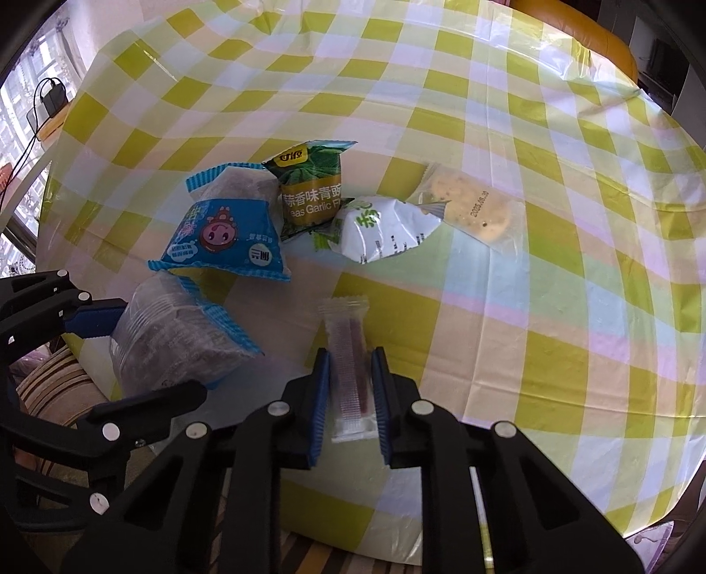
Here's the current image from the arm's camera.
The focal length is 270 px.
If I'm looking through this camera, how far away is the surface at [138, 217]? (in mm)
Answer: Somewhere near 177 mm.
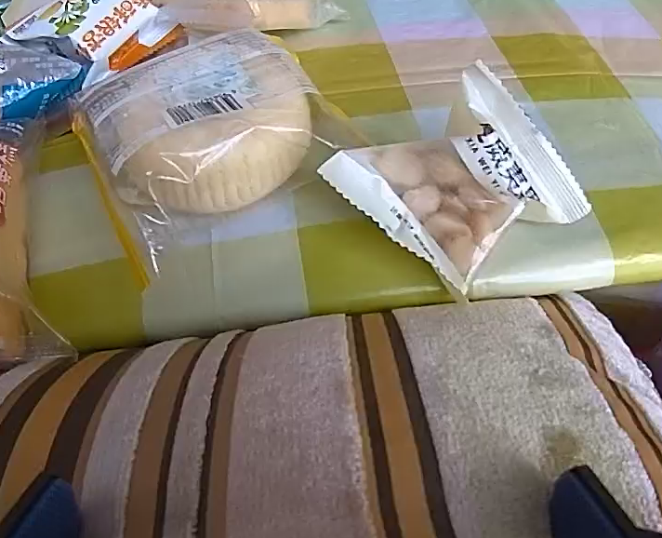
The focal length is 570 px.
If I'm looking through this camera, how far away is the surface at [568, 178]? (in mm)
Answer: Somewhere near 180 mm.
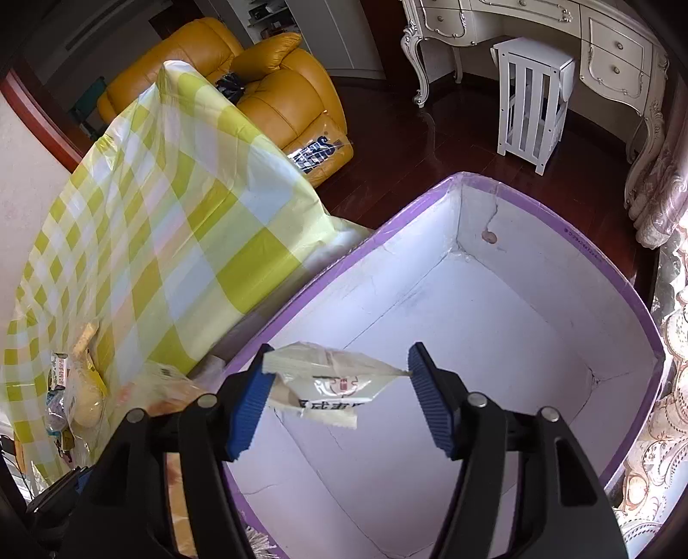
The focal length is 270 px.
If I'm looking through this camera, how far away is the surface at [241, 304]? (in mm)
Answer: Somewhere near 178 mm.
